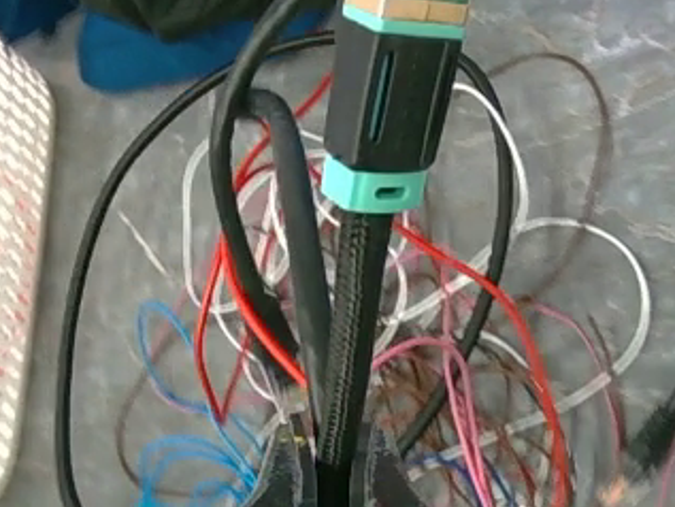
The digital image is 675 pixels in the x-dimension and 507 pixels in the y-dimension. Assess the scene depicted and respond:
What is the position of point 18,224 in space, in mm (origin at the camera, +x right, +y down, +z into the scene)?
(-189, -16, 497)

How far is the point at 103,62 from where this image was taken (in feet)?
1.673

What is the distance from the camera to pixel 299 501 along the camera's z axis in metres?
0.103

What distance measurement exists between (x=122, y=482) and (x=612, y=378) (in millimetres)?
259

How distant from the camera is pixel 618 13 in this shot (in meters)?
0.372

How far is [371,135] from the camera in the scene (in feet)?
0.317

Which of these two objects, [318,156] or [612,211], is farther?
[318,156]

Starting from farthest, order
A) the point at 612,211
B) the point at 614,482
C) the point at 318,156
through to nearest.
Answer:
the point at 318,156 → the point at 612,211 → the point at 614,482

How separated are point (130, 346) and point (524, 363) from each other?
0.228 m

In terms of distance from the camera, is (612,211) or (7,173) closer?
(612,211)

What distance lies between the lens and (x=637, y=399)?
1.030ft

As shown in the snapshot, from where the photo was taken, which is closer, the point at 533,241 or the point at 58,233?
the point at 533,241

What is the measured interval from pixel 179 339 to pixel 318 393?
0.334m

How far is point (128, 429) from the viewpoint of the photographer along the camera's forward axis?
17.48 inches

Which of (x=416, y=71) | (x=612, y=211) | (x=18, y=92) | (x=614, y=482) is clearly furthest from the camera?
(x=18, y=92)

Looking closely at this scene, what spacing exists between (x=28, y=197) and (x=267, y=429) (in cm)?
22.4

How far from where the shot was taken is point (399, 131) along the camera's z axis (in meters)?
0.097

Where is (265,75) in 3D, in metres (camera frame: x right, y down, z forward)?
(-0.040, -0.097, 0.471)

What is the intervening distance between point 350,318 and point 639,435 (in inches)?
9.36

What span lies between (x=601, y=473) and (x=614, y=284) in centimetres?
7.6

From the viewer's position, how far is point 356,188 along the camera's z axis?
0.324 feet

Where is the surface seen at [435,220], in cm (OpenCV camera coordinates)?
(4.5, -1.5, 38.6)

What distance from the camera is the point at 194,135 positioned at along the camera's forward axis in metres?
0.486
